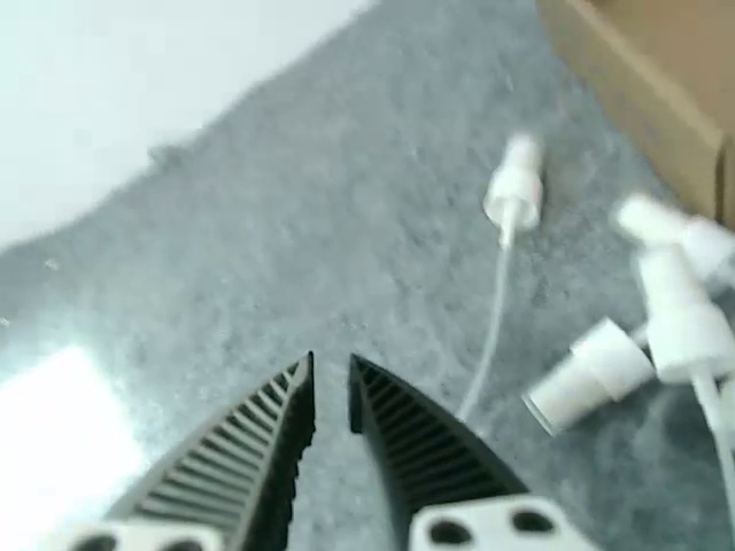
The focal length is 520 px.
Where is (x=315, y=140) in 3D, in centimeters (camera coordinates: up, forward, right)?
(10.5, 39.2, -3.9)

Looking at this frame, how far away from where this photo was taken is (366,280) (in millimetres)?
297

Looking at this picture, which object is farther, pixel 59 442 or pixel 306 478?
pixel 59 442

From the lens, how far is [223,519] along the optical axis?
0.076 meters

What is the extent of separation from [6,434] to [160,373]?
17.7 centimetres

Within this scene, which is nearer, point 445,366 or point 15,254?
point 445,366

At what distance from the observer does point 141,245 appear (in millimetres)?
456

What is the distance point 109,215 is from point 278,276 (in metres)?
0.272

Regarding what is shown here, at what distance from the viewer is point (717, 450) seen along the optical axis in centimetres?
16.7

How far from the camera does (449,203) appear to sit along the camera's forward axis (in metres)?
0.292

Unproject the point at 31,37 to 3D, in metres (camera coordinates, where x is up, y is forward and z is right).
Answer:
(0.201, 0.429, -0.279)

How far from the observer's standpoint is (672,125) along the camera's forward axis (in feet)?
0.612

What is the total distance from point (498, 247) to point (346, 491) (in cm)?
13.8

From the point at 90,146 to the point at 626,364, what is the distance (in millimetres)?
512

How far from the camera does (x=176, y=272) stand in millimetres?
408

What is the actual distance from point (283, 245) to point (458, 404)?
178 millimetres

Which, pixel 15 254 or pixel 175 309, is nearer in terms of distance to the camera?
pixel 175 309

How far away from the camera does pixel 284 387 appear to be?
0.370ft

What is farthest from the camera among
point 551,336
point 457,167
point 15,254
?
point 15,254

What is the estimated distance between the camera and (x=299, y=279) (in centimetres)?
32.9

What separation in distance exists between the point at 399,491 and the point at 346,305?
0.707ft

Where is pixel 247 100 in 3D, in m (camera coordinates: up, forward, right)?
(0.165, 0.480, -0.110)

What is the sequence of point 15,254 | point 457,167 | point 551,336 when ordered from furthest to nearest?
point 15,254, point 457,167, point 551,336
